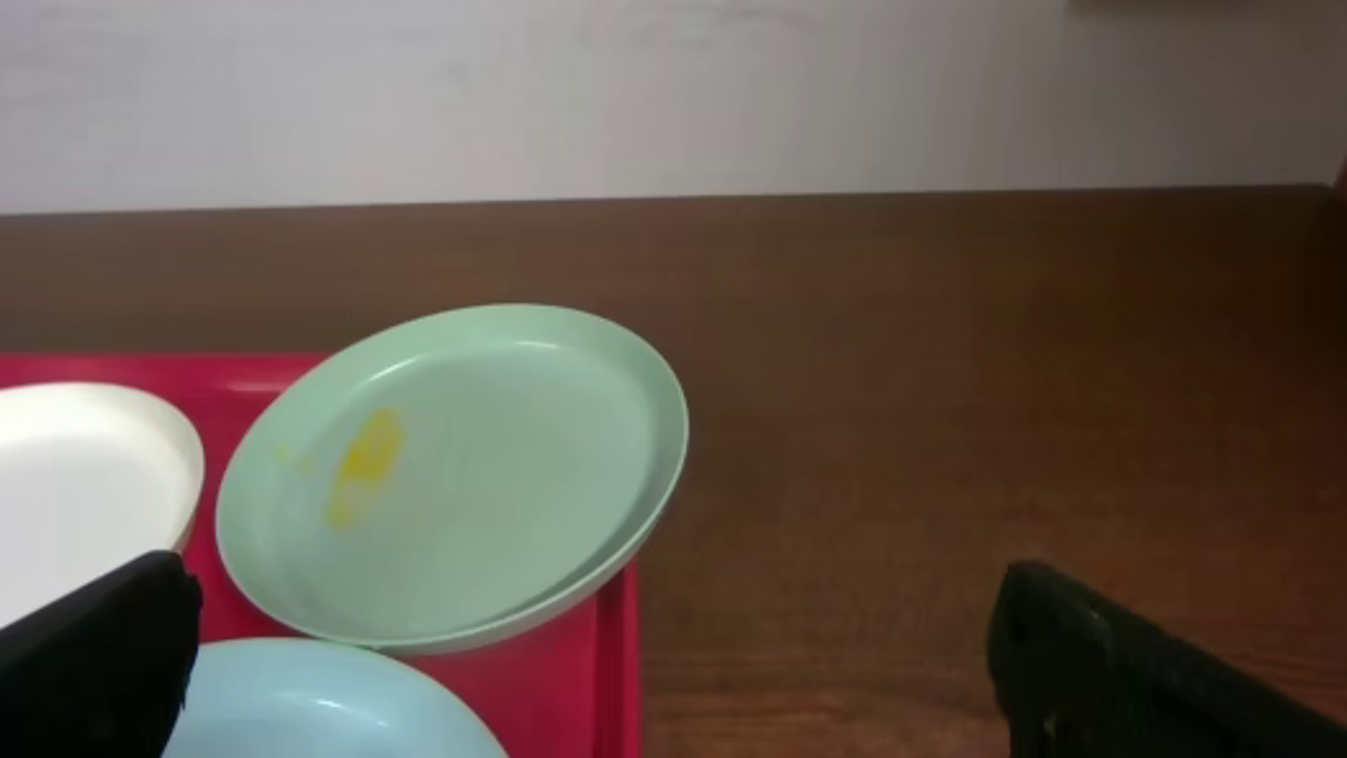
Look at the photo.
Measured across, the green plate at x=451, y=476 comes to 0.185 m.
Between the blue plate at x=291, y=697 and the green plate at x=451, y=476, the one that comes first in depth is the blue plate.
